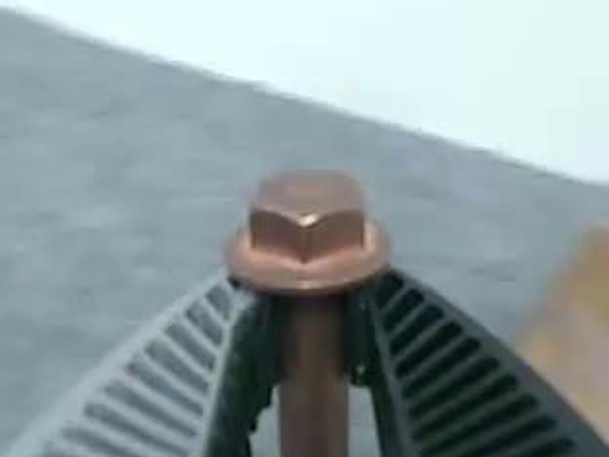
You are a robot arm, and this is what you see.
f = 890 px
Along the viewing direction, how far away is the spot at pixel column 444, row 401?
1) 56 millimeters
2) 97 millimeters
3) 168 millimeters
2
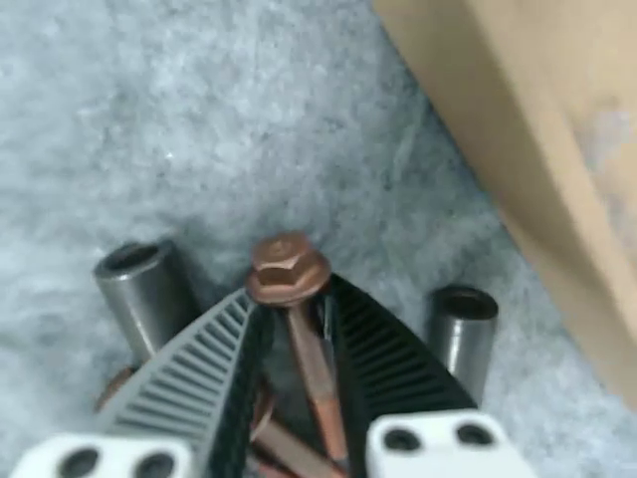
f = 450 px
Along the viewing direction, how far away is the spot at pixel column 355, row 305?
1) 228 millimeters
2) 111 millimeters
2
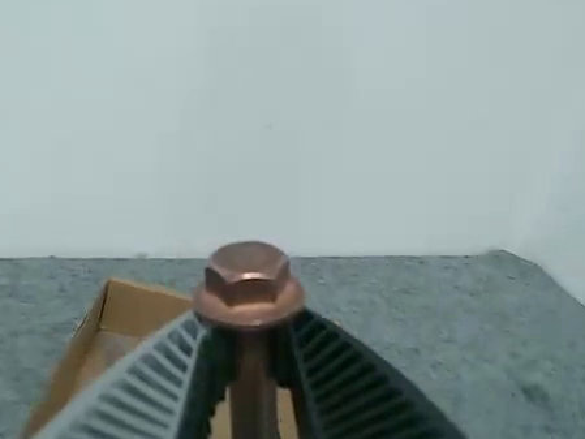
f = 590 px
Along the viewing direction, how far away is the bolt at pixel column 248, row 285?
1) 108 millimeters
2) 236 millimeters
1
